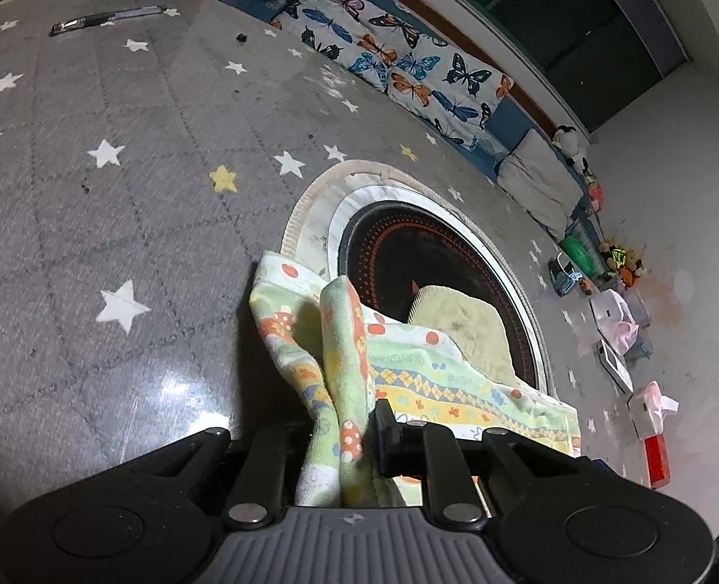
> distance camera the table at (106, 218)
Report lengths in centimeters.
It's roughly 15.1 cm from the lens.
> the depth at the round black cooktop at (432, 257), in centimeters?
Looks like 32.0 cm.
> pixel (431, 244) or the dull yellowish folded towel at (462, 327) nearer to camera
The dull yellowish folded towel at (462, 327), by the look of it.
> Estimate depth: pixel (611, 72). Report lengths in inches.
The camera is 81.5 in from pixel (611, 72).
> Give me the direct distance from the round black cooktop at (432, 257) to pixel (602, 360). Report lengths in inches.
Approximately 15.9 in.
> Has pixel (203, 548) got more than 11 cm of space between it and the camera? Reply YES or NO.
NO.
